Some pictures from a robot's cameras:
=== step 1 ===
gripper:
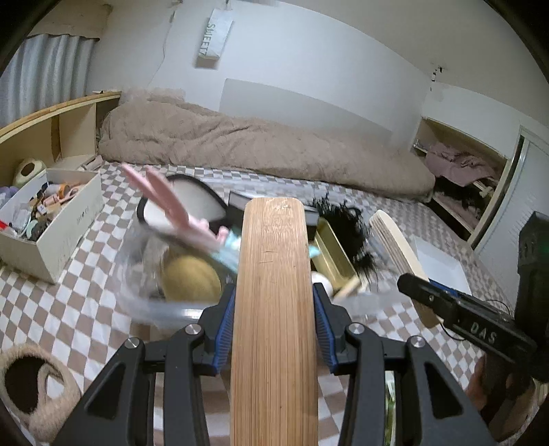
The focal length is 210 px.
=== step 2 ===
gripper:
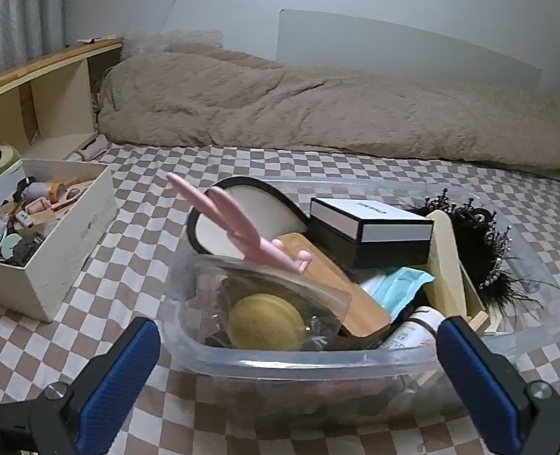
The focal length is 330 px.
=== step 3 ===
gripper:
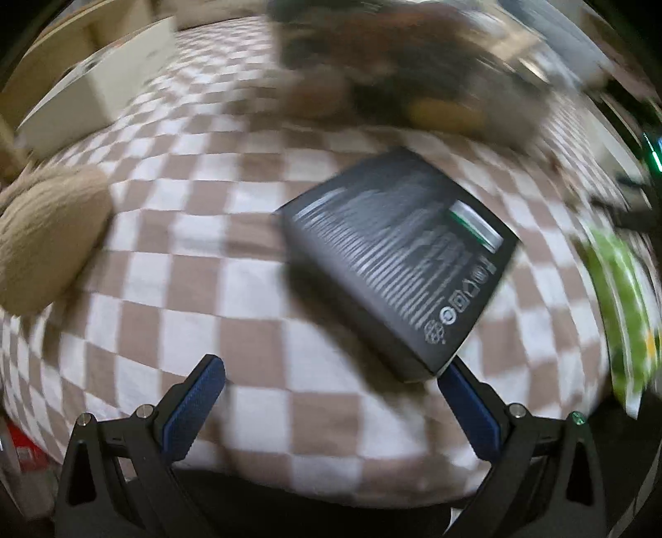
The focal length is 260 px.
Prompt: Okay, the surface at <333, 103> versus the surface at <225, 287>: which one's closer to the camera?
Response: the surface at <225, 287>

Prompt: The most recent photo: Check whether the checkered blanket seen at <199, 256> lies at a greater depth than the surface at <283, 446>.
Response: yes

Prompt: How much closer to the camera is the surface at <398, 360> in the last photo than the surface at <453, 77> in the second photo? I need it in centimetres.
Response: 98.4 centimetres

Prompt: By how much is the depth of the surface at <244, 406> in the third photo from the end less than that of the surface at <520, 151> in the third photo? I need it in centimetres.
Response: 13.3 centimetres

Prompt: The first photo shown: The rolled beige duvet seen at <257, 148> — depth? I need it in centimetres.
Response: roughly 88.9 centimetres

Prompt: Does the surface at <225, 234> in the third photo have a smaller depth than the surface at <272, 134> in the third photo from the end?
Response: yes

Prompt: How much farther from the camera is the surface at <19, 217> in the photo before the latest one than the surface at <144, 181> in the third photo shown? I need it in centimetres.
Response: 28.9 centimetres

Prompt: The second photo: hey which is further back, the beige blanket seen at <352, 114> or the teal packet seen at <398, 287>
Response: the beige blanket

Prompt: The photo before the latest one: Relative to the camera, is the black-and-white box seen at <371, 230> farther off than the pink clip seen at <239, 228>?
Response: yes

